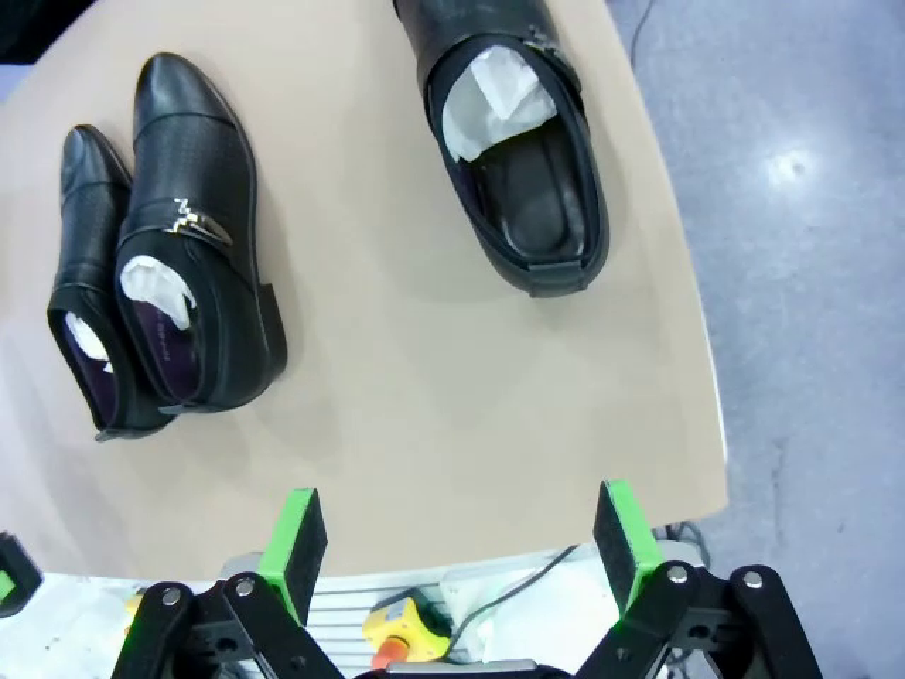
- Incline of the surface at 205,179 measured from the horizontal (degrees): 63
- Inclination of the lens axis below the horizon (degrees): 72
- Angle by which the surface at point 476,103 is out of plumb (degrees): 26
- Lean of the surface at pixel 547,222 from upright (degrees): 70
